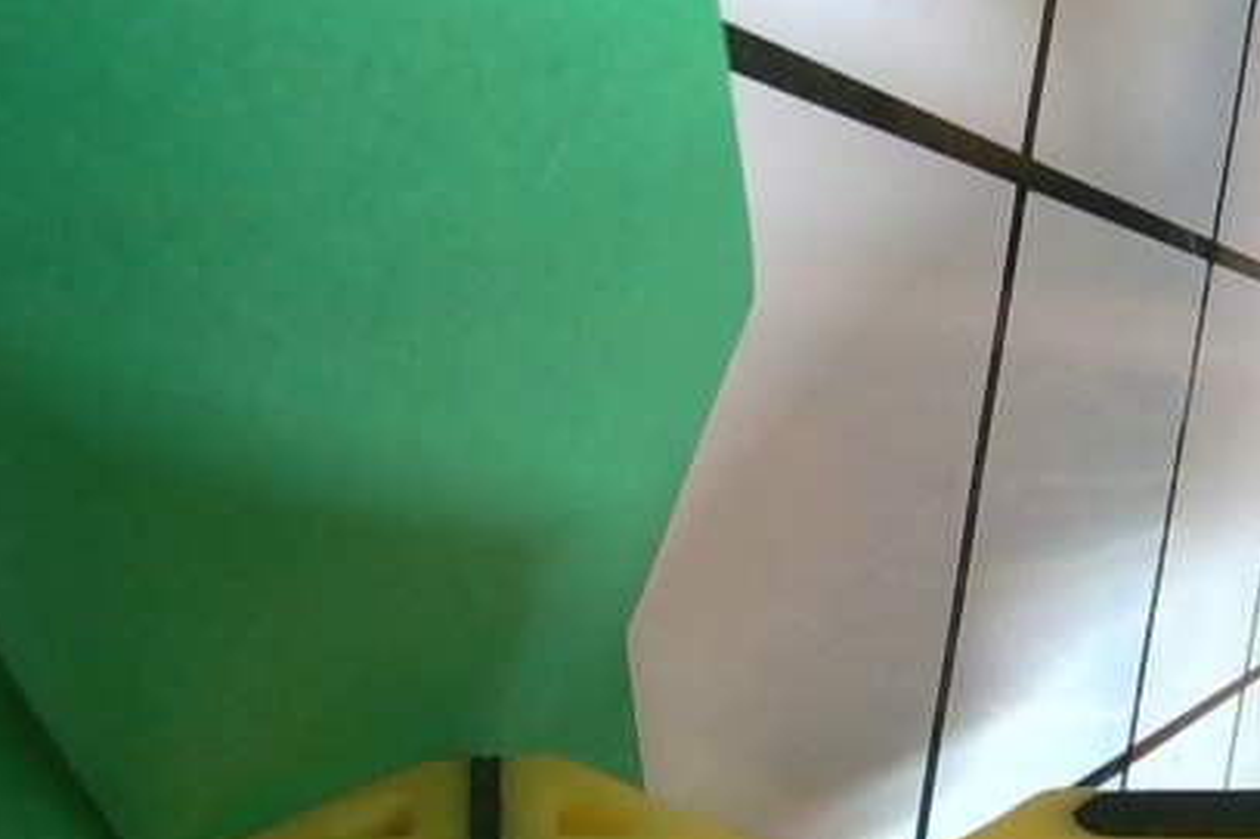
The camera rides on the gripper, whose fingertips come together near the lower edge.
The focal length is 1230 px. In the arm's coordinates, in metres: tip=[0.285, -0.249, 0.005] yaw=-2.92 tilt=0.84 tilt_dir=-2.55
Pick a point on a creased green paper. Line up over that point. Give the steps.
Creased green paper: pixel (165, 181)
Going straight down, the gripper lands at: (469, 811)
Gap right in the picture ≈ -0.026 m
Gap up in the picture ≈ 0.049 m
Picture right, in the arm's axes = (cos(yaw), sin(yaw)) = (cos(-2.92), sin(-2.92)) = (-0.976, -0.220)
Picture up, in the arm's axes = (-sin(yaw), cos(yaw)) = (0.220, -0.976)
Move = gap right · picture right + gap up · picture up = -0.026 · (-0.976, -0.220) + 0.049 · (0.220, -0.976) = (0.036, -0.042) m
New position = tip + move = (0.285, -0.249) + (0.036, -0.042) = (0.321, -0.291) m
Length of the move = √(0.036² + (-0.042)²) = 0.055 m
Lined up to begin with (within 0.02 m)? 0.055 ≥ 0.02, so no
